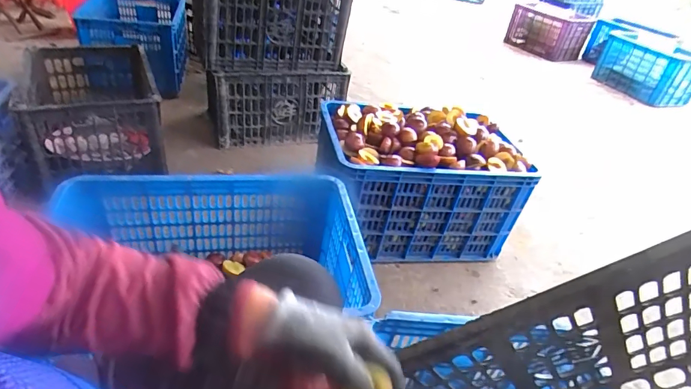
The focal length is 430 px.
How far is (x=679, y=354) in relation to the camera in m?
0.58

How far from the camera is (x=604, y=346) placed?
54.2cm

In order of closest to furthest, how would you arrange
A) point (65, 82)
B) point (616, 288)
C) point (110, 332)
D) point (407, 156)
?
point (110, 332) → point (616, 288) → point (407, 156) → point (65, 82)

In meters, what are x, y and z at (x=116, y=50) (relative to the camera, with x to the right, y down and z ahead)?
(-0.790, -0.496, 1.461)

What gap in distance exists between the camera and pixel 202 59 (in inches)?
60.16

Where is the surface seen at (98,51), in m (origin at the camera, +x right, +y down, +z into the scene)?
(-0.861, -0.499, 1.476)

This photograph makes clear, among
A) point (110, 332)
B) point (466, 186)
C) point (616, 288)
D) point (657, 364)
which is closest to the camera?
point (110, 332)

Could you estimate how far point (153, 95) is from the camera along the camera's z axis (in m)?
1.16

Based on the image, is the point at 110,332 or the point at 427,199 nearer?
the point at 110,332

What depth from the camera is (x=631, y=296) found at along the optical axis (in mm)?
479

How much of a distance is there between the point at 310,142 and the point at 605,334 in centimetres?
126.6

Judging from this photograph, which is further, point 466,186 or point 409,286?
point 409,286

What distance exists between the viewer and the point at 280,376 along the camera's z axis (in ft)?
1.14

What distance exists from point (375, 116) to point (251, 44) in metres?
0.55

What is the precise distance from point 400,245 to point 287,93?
2.315 feet

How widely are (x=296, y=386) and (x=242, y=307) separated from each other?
0.253 feet

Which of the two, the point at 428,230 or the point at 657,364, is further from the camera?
the point at 428,230

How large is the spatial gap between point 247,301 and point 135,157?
1.10m

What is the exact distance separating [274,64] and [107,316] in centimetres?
120.2

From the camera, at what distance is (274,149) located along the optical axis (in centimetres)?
160.2

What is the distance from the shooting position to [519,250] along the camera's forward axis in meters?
1.43

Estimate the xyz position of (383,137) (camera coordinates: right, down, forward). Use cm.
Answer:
(9.7, -14.3, 107.6)

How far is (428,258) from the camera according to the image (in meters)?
1.15
